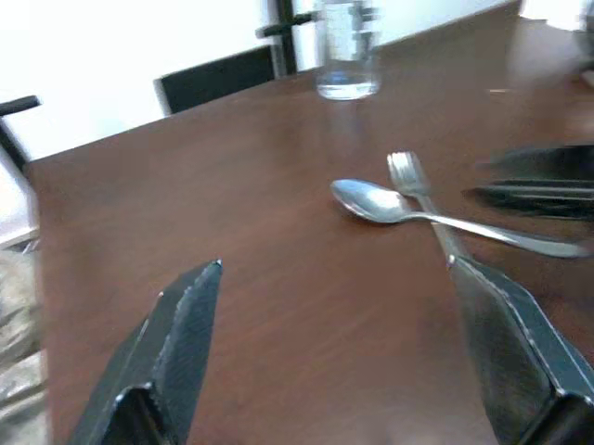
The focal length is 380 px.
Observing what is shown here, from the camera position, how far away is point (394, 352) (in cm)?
22.9

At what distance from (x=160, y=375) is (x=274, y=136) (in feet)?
1.33

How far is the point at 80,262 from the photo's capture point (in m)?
0.32

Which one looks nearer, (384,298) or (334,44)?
(384,298)

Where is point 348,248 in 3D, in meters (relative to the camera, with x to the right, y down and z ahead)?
(0.040, 0.022, 0.299)

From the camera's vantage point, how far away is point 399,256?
0.29 meters

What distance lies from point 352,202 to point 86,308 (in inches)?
9.06

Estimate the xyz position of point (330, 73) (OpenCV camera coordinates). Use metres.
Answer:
(0.041, -0.191, 0.478)

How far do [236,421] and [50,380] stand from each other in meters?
0.13

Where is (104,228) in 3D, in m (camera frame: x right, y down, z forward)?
(-0.187, 0.007, 0.356)

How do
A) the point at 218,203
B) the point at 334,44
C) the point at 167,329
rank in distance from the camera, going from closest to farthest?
the point at 167,329, the point at 218,203, the point at 334,44

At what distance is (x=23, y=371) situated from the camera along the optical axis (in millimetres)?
569

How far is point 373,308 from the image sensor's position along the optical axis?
10.05 inches

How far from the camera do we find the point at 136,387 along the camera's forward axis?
6.2 centimetres

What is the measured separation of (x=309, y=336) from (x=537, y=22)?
28.28 inches

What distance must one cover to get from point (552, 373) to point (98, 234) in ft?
1.21

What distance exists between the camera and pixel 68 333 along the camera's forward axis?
0.881ft

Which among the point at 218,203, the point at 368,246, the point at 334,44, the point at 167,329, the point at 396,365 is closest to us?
the point at 167,329

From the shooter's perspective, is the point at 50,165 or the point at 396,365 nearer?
the point at 396,365

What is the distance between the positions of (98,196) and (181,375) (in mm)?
381

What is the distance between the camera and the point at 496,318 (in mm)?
82

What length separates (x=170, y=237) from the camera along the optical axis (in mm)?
335
